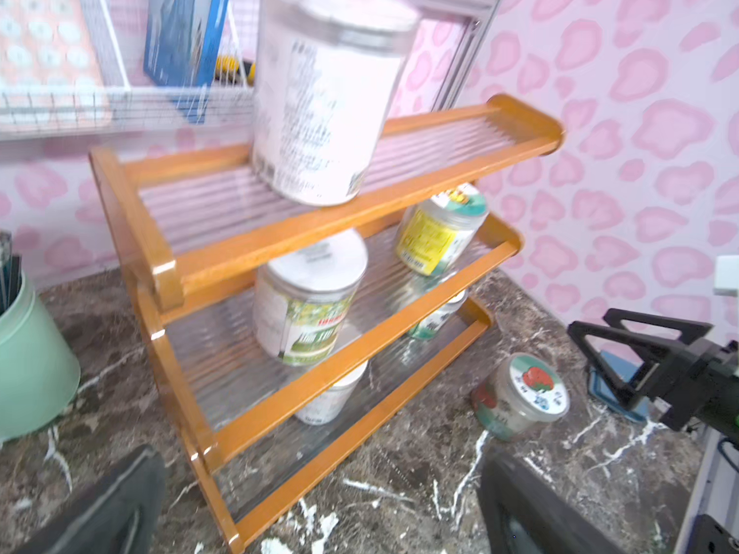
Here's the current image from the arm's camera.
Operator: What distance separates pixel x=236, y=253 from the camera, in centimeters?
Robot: around 16.2cm
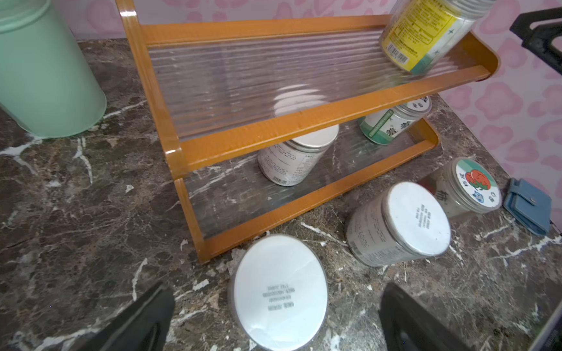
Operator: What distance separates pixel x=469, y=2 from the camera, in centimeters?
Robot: around 22.9cm
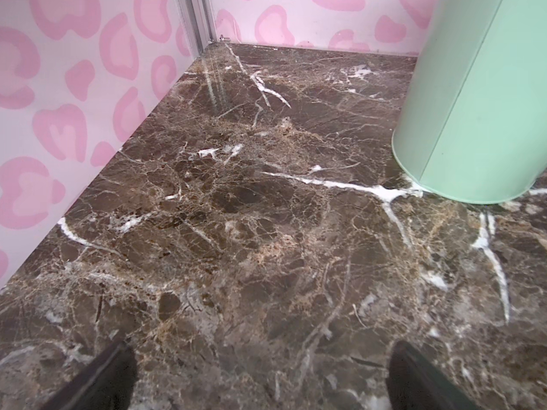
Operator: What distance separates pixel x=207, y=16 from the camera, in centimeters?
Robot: around 40.8cm
